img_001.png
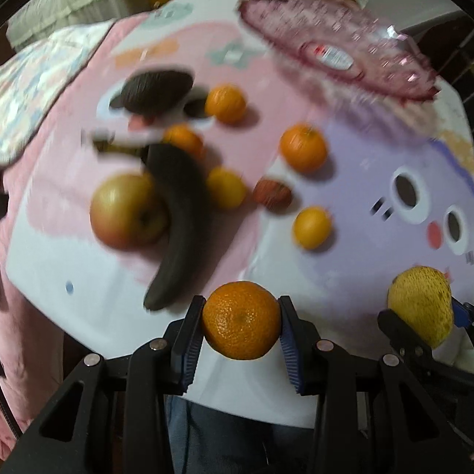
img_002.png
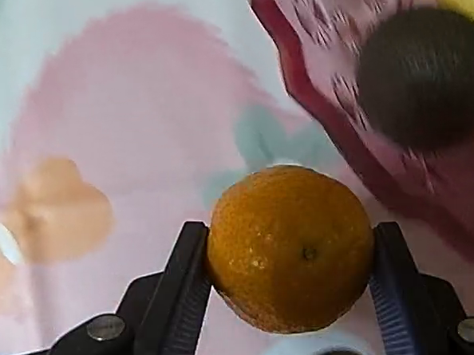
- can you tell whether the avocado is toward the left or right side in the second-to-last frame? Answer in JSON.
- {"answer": "left"}
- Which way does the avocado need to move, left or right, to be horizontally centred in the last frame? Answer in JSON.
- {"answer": "left"}
